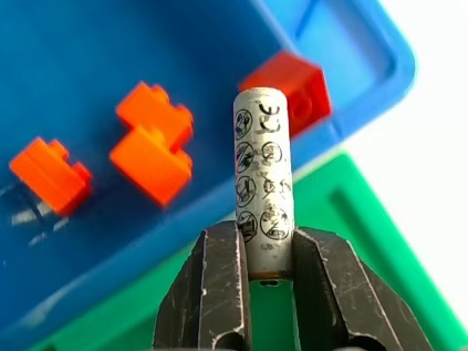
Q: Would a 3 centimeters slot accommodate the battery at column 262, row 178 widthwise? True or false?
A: true
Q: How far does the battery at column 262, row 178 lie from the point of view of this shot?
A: That's 110 millimeters.
